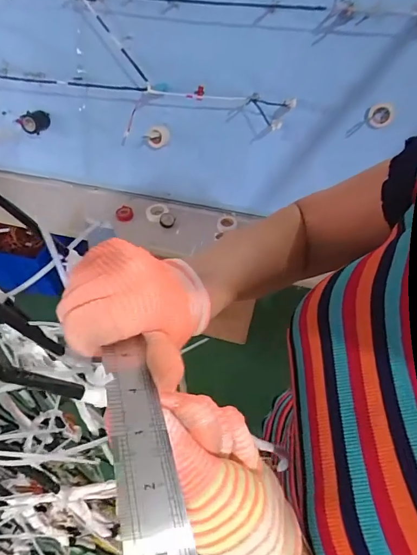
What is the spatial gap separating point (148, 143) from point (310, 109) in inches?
18.81

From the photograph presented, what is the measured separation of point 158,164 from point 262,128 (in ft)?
1.093

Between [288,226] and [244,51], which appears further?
[244,51]

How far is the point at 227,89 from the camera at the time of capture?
108.8 centimetres

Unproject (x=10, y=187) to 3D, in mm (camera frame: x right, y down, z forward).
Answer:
(-733, -335, 1481)

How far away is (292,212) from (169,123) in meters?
0.891

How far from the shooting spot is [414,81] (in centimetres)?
90.7

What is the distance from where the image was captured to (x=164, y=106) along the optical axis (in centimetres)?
117.8

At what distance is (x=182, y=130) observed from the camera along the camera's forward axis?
118.9 centimetres

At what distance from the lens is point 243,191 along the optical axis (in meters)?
1.210

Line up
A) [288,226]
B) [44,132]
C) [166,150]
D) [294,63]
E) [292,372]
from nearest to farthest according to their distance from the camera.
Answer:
[292,372] → [288,226] → [294,63] → [166,150] → [44,132]

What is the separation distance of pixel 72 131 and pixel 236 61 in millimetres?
635

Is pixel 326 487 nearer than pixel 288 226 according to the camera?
Yes

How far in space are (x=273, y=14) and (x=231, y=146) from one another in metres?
0.332

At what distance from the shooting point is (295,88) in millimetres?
1020

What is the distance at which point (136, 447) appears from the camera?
0.176 m

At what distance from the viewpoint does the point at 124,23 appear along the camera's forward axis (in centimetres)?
112.0

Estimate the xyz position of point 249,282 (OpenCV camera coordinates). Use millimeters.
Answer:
(35, 4, 348)

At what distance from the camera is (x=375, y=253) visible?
0.286 meters

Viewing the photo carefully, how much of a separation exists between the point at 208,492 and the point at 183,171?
3.722ft

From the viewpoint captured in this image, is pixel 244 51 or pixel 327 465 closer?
pixel 327 465

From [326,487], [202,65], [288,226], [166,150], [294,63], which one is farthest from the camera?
[166,150]

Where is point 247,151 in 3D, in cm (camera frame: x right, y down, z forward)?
(11.3, -36.0, 114.8)
